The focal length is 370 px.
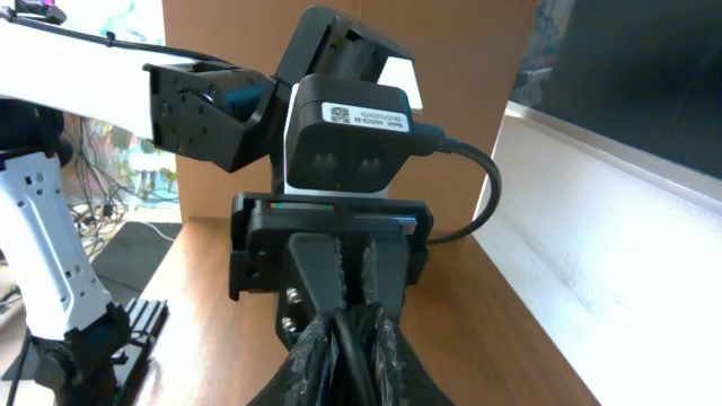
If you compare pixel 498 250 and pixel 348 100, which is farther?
pixel 498 250

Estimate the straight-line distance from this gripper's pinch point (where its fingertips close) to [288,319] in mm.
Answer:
87

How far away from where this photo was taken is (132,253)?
2.134 m

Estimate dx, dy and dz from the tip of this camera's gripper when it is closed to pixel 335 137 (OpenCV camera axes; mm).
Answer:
(-8, -58, 39)

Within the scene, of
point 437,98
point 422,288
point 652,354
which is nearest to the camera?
point 652,354

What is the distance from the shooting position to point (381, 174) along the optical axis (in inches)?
6.32

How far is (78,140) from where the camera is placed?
2312mm

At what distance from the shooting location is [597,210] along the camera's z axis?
2.142 ft

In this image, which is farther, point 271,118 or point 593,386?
point 593,386

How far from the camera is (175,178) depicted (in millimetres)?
2570

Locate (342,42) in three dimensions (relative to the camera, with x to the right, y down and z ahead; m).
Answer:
(-0.009, -0.088, 0.203)

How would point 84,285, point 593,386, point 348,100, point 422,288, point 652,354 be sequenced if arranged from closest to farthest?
point 348,100, point 84,285, point 652,354, point 593,386, point 422,288

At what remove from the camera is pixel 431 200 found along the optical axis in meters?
1.061

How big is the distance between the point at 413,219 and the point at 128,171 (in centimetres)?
278.6

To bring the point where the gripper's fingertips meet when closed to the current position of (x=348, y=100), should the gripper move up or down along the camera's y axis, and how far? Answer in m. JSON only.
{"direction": "up", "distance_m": 0.071}

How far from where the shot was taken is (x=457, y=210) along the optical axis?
42.78 inches

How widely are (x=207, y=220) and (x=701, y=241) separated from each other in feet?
3.266

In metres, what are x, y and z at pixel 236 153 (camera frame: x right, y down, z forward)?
(-0.076, -0.029, 0.228)

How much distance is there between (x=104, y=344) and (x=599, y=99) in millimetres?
956

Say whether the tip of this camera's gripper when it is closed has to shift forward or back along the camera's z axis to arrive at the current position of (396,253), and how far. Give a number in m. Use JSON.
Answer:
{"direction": "forward", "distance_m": 0.069}

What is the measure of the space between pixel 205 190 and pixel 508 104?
2.775 ft

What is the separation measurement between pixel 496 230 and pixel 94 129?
2512 mm

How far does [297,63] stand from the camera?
0.220 metres

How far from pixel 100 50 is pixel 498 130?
0.926 m

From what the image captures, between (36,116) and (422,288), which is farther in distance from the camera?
(422,288)

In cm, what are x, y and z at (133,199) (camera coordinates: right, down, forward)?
(-156.7, -1.5, 254.0)

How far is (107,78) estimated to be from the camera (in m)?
0.243
